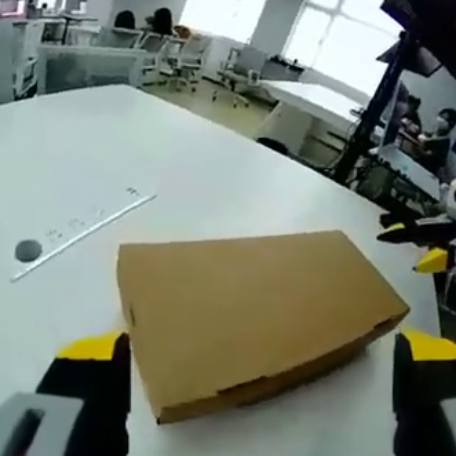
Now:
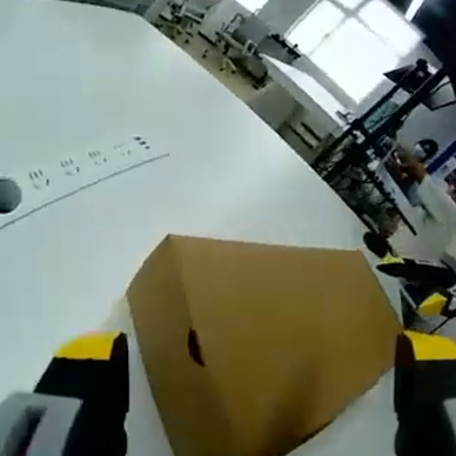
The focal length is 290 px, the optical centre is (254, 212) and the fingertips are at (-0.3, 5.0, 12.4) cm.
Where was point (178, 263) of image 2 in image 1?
[148, 265]
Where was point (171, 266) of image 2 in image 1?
[141, 267]
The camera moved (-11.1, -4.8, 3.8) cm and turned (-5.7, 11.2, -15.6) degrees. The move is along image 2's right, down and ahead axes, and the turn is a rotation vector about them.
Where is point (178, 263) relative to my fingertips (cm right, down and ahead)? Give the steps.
Same point in image 1: (148, 265)
Lens distortion: too large to triangulate
Depth ≈ 17.5 cm
Right of the camera ≈ -4.7 cm
Down from the camera ≈ 3.2 cm
Offset = (right, down, depth) - fingertips = (-4.7, 3.2, 17.5) - (-0.3, 5.0, 12.4) = (-4.4, -1.8, 5.1) cm
Between the fingers? no
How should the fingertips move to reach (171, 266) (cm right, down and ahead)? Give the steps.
Same point in image 1: (141, 267)
Lens distortion: too large to triangulate
Depth ≈ 17.7 cm
Right of the camera ≈ -5.3 cm
Down from the camera ≈ 3.4 cm
Offset = (right, down, depth) - fingertips = (-5.3, 3.4, 17.7) - (-0.3, 5.0, 12.4) = (-5.0, -1.6, 5.3) cm
Between the fingers? no
